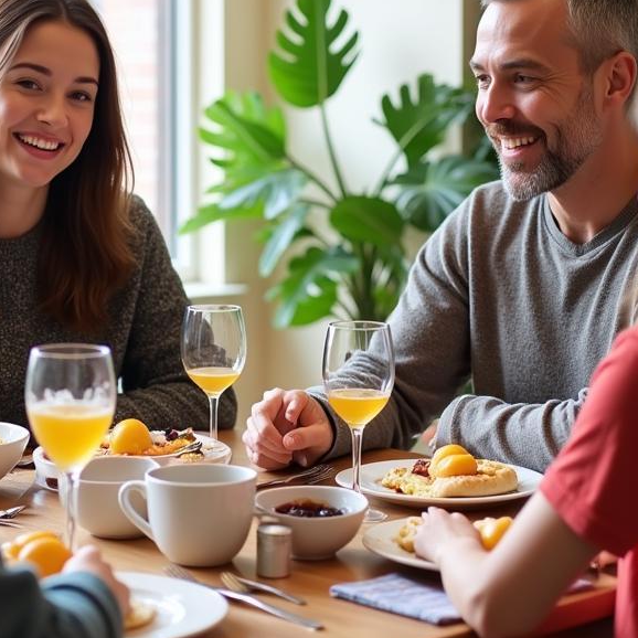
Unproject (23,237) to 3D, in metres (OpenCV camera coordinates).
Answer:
(-0.48, -0.13, 2.45)

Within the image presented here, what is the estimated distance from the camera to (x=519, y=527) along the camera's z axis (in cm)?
134

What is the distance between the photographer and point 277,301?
483 cm

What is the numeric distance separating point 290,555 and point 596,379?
386 millimetres

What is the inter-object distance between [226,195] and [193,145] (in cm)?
52

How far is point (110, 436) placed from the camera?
200cm

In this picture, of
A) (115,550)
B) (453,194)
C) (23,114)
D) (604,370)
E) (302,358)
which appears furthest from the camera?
(302,358)

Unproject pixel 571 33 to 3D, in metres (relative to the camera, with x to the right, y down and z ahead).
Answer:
(0.37, -0.42, 2.25)

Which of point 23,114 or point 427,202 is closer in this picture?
point 23,114

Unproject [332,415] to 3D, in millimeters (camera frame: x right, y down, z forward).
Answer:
(18, 130, 2064)

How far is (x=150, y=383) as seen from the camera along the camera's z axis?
248cm

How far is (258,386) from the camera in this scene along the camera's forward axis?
4904 mm

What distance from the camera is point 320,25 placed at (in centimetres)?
422

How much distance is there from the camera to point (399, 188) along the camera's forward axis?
4621 millimetres

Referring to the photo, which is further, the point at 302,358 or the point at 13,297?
the point at 302,358

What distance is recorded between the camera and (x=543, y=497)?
51.6 inches

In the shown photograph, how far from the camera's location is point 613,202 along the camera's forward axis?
7.41ft

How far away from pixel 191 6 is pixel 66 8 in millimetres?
2333

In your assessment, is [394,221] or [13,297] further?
[394,221]

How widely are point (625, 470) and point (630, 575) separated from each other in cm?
18

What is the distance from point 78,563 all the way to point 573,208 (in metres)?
1.19

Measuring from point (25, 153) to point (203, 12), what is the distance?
2.48 metres

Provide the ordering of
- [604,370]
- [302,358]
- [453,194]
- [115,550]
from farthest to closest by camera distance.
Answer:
[302,358] → [453,194] → [115,550] → [604,370]
